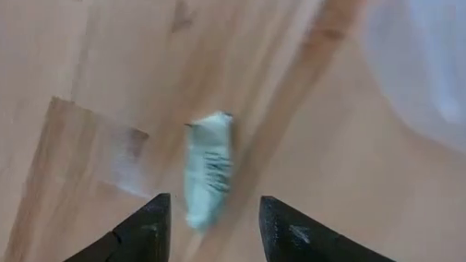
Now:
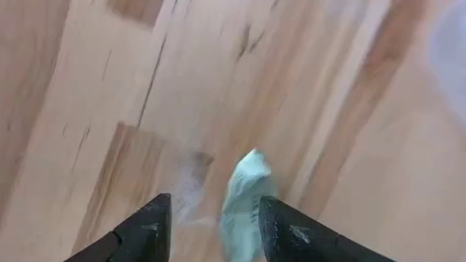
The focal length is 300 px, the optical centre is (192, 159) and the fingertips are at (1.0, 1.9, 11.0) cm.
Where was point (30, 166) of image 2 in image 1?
out of view
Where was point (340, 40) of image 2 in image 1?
[280, 17]
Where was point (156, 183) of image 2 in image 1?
[92, 157]
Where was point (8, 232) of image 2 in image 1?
out of view
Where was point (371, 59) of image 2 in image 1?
[311, 38]
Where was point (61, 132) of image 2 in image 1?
out of view
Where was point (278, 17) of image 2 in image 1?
out of view
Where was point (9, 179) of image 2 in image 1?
out of view
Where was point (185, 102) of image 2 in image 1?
[118, 79]
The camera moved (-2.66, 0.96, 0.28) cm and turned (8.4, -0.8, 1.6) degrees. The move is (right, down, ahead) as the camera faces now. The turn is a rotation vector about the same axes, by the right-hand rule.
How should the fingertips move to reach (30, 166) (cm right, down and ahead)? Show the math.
Match in image 1: out of view, so can't triangulate
Depth ≈ 12.6 cm
Right of the camera = (x − centre x) × depth / focal length = (30 − 192) × 12.6 / 300 = -6.8 cm
Down from the camera = (y − centre y) × depth / focal length = (166 − 159) × 12.6 / 300 = 0.3 cm
From the fingertips = (right, down, depth) − fingertips = (-6.8, 0.3, 12.6) − (1.0, 1.9, 11.0) = (-7.8, -1.6, 1.6) cm
Between the fingers? no
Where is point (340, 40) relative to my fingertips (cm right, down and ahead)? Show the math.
Match in image 1: (280, 17)
Lens distortion: small
Corrected for the turn = (280, 17) rotated by (-8.4, 0.8, -1.6) degrees = (276, 65)
Disparity in x = 276 − 340 = -64 px
Pixels from centre = 276 − 192 = 84 px
Depth = (focal length × move right − pixels from centre × move ahead) / disparity = (300 × (-2.66) − 84 × 0.28) / (-64) = (-798 − 23.52) / (-64) = -821.52 / (-64) = 12.8 cm
Right of the camera = (x − centre x) × depth / focal length = (340 − 192) × 12.8 / 300 = 6.3 cm
Down from the camera = (y − centre y) × depth / focal length = (40 − 159) × 12.8 / 300 = -5.1 cm
From the fingertips = (right, down, depth) − fingertips = (6.3, -5.1, 12.8) − (1.0, 1.9, 11.0) = (5.3, -7.0, 1.8) cm
Between the fingers? no
